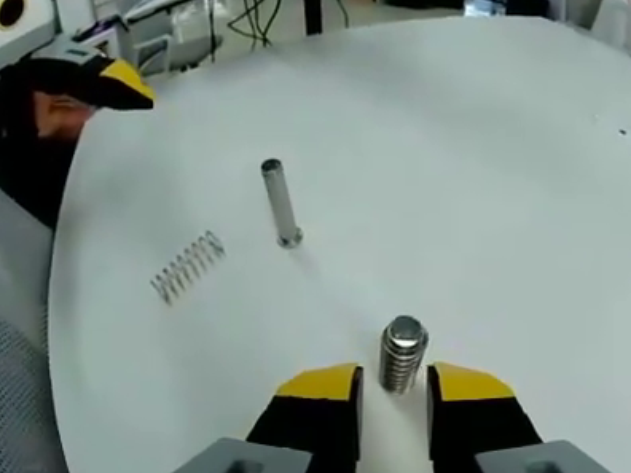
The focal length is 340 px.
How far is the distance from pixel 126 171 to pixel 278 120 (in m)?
0.164

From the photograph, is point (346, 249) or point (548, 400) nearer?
point (548, 400)

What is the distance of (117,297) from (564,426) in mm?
267

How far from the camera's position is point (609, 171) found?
217mm

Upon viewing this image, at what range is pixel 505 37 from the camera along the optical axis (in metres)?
0.505

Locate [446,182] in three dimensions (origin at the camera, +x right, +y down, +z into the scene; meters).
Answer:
(0.095, -0.040, 0.231)

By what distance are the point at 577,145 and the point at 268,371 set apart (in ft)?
1.074

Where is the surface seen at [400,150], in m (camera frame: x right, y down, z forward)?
(0.068, -0.070, 0.262)

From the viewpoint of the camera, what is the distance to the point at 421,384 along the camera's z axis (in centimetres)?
14.1

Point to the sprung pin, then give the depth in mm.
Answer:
(402, 346), 103 mm

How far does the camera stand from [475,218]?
0.203 metres

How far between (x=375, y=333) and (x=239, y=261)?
0.305 feet

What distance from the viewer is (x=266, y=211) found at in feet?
0.765

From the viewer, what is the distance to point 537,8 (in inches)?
118.91

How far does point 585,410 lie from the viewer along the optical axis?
109mm

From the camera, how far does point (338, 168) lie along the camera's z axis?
0.256 metres

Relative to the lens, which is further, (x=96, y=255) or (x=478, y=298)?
(x=96, y=255)
